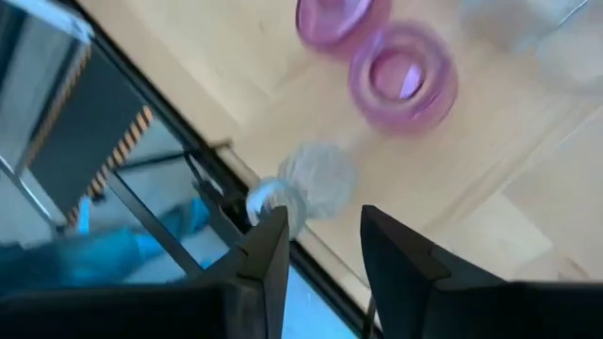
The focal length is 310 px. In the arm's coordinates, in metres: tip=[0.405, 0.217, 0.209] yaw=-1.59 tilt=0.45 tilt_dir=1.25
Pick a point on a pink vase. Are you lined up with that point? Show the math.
Pink vase: pixel (402, 70)
Spot straight below the gripper: (396, 149)
Error right in the picture ≈ 0.004 m
Error up in the picture ≈ 0.061 m
Picture right, in the arm's axes = (cos(yaw), sin(yaw)) = (cos(-1.59), sin(-1.59)) = (-0.019, -1.000)
Picture up, in the arm's axes = (-sin(yaw), cos(yaw)) = (1.000, -0.019)
Move = error right × picture right + error up × picture up = 0.004 × (-0.019, -1.000) + 0.061 × (1.000, -0.019) = (0.061, -0.005) m
Target = tip + move = (0.405, 0.217) + (0.061, -0.005) = (0.466, 0.212) m
Distance to move = √(0.061² + (-0.005)²) = 0.061 m
Lined up (within 0.02 m)? 0.061 ≥ 0.02, so no
